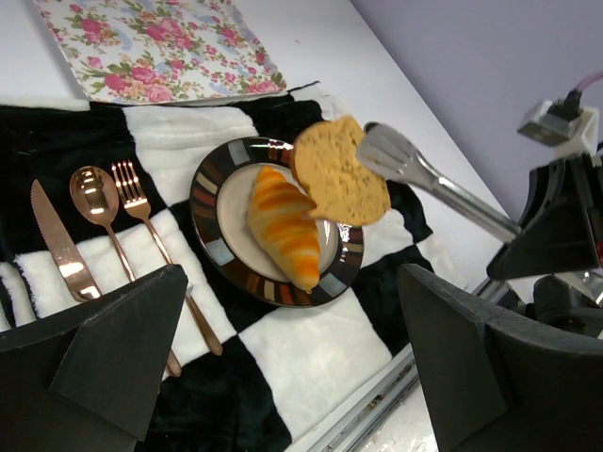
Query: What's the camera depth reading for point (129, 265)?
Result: About 0.331 metres.
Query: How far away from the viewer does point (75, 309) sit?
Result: About 0.096 metres.
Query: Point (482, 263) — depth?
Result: About 0.630 metres.
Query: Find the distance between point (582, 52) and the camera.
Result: About 0.623 metres.
